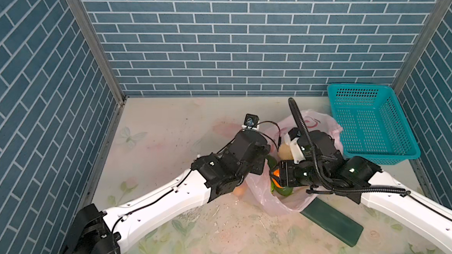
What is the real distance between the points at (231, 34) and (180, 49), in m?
0.206
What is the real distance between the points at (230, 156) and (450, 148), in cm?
77.3
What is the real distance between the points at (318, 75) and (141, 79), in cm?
74.9
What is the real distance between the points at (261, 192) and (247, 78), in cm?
59.1
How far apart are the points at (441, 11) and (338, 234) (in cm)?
81.4
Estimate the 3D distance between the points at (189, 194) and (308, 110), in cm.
46.7
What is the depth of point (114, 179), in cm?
98.6
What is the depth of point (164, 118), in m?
1.174
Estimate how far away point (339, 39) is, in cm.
106.0
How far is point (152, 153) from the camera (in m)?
1.061
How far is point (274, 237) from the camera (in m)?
0.865
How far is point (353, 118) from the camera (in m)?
1.175
